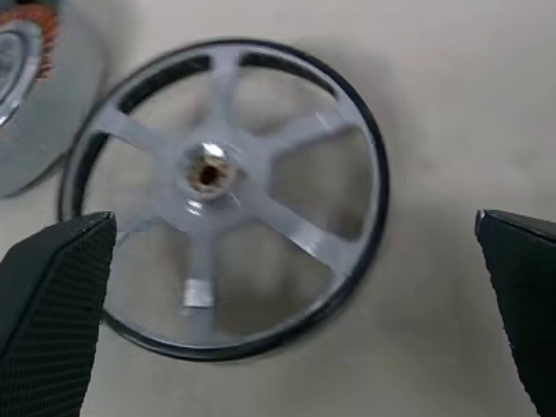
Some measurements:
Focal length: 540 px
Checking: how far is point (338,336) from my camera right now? 12.3 centimetres
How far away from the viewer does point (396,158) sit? 13.7 centimetres
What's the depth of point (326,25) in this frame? 16.0 centimetres
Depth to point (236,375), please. 13.5 centimetres
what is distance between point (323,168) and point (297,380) 5.3 centimetres
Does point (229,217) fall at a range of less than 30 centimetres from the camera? yes
